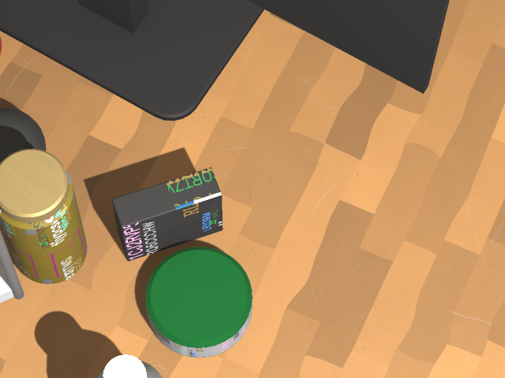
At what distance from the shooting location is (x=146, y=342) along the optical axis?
128.1 cm

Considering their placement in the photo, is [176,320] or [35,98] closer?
[176,320]

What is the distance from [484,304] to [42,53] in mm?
435

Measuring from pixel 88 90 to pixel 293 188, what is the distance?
19.8 centimetres

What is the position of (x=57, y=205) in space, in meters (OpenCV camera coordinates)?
(-0.143, 0.012, 1.171)

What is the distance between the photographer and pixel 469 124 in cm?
135.9

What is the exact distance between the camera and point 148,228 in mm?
1258

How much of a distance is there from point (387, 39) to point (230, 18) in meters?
0.23

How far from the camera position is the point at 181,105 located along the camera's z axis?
1.35 metres

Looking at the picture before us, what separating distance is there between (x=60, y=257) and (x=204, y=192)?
0.12m

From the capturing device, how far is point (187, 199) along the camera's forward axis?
1.25m

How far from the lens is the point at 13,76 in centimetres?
137.3

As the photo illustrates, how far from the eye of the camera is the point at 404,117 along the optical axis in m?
1.36

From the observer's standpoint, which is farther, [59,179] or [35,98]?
[35,98]

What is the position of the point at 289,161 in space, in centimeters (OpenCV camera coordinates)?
(3.1, -2.4, 134.4)

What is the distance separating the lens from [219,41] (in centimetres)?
137.7

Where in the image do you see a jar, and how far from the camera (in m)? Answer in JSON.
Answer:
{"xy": [41, 216], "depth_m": 1.169}

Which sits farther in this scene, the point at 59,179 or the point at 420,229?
the point at 420,229
